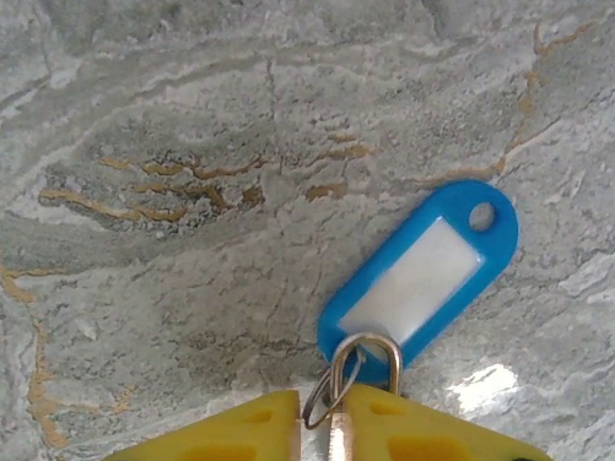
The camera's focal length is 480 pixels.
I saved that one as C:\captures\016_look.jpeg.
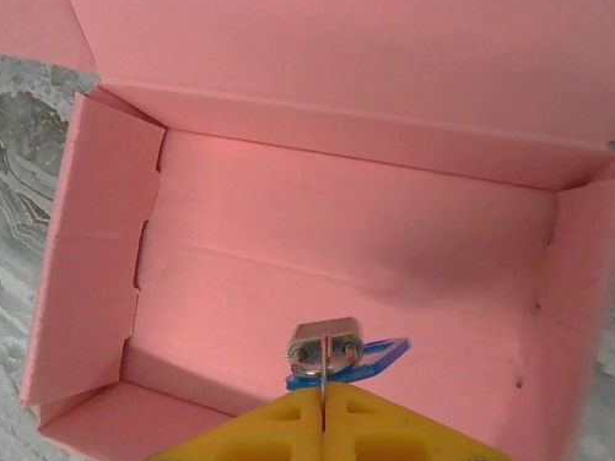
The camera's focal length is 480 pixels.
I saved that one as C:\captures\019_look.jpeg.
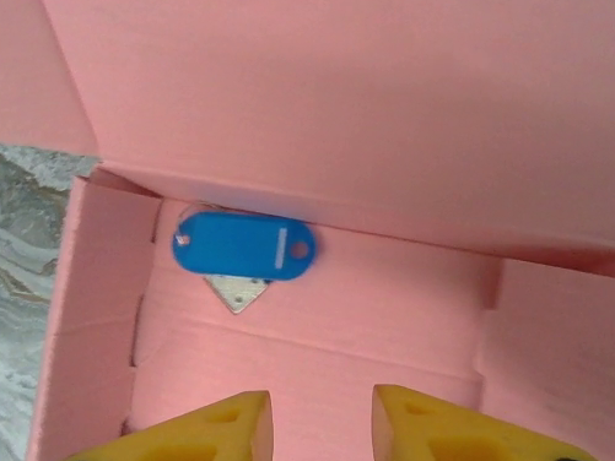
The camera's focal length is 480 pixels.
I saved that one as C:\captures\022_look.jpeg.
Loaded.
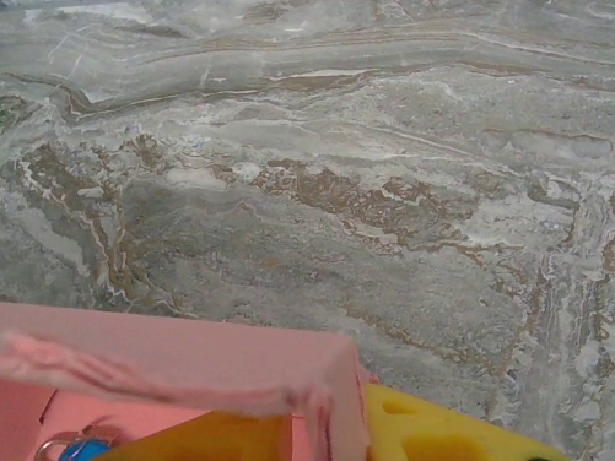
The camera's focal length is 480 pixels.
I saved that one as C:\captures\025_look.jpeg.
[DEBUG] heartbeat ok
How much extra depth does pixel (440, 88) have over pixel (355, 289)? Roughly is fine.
That's about 7 centimetres.

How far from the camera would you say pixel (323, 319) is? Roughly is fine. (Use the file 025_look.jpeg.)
It's 22 centimetres away.

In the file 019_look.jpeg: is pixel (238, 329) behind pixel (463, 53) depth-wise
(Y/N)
Y

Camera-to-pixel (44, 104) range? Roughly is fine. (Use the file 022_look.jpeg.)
12 centimetres.

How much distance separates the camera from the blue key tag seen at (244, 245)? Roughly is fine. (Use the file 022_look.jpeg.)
The camera is 16 centimetres from the blue key tag seen at (244, 245).

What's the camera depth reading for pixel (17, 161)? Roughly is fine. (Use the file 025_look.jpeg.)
Its depth is about 31 centimetres.

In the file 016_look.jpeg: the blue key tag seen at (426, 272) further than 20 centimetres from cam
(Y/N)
N

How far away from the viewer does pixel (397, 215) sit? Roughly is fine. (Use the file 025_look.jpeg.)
25 centimetres or so.

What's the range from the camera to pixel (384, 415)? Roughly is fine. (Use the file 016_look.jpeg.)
8 centimetres, roughly.

